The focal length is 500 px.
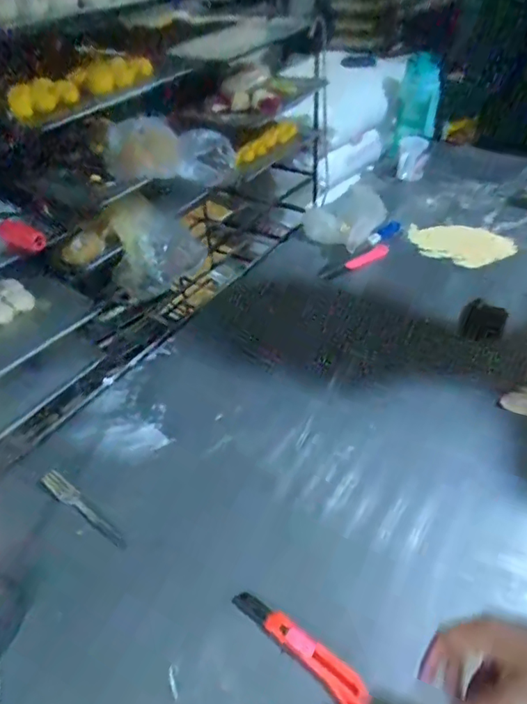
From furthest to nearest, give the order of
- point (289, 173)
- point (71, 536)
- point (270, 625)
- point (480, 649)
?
point (289, 173), point (71, 536), point (270, 625), point (480, 649)

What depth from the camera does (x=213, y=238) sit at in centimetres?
149.2

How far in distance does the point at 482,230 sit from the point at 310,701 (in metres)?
1.000

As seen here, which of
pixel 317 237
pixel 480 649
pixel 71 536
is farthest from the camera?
pixel 317 237

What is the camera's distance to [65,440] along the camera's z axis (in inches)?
31.66

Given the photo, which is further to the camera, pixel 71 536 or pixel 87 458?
pixel 87 458

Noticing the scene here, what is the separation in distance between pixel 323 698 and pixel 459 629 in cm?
17.3

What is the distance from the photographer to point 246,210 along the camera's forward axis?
4.590 feet

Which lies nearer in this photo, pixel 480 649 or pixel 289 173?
pixel 480 649

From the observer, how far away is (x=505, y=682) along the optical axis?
1.431ft

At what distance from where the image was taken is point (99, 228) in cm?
82.1

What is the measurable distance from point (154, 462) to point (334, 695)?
394 millimetres

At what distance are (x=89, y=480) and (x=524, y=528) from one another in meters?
0.601

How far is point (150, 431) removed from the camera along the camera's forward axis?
808mm

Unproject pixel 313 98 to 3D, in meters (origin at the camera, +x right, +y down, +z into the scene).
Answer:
(0.112, -0.569, 1.129)

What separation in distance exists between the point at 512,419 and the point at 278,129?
0.822 metres

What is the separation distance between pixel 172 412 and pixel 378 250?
60.0 cm

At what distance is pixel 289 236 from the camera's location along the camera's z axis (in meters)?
1.239

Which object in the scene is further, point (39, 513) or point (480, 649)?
point (39, 513)

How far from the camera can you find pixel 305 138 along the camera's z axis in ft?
3.946

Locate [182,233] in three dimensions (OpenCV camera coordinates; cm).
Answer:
(-13.9, -20.4, 86.8)

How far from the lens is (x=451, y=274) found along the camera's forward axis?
1.130m

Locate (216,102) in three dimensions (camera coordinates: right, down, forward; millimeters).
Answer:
(-96, -504, 1015)
